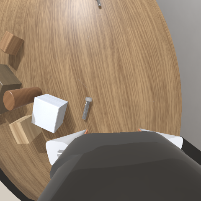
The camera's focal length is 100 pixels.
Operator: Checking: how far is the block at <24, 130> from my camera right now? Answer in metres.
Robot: 0.114 metres from the camera.
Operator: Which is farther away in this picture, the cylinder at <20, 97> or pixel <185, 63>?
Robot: Probably pixel <185, 63>.
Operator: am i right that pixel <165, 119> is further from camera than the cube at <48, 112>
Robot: yes
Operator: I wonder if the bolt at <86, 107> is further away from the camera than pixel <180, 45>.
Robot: no
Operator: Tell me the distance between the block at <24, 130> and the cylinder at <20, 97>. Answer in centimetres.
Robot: approx 5.3 centimetres
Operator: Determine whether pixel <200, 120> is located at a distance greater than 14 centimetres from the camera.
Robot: yes
